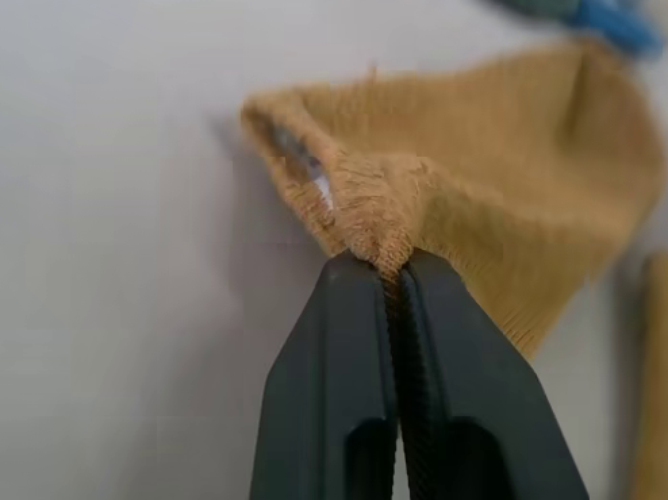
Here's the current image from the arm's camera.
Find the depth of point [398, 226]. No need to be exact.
Its depth is about 9cm.
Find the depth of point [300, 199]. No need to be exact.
Its depth is about 12cm.
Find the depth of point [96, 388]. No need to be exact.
Its depth is about 9cm.
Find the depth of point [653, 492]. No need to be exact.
Its depth is about 13cm.
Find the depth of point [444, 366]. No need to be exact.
Its depth is about 7cm.
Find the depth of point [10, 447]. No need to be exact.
Its depth is about 8cm.
